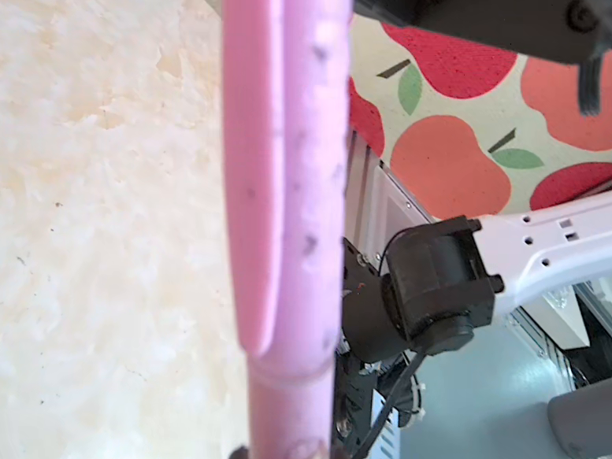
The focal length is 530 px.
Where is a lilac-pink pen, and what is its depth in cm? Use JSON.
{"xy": [290, 427], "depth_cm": 6.7}
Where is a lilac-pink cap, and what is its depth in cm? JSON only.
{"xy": [290, 76], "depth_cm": 5.4}
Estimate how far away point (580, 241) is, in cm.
38.9
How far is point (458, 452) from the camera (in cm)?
54.3
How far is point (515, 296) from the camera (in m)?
0.388
